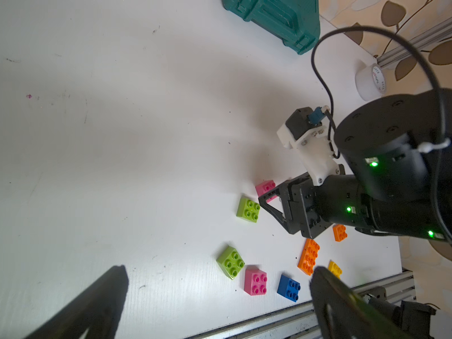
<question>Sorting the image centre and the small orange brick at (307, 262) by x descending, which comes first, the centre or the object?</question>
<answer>The object.</answer>
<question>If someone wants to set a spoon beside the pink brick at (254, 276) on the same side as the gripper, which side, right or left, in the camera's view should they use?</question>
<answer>Left.</answer>
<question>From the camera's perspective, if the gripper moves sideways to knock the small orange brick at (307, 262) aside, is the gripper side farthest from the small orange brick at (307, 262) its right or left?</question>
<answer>Left.</answer>
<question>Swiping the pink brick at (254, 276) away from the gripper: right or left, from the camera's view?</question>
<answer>Right.</answer>
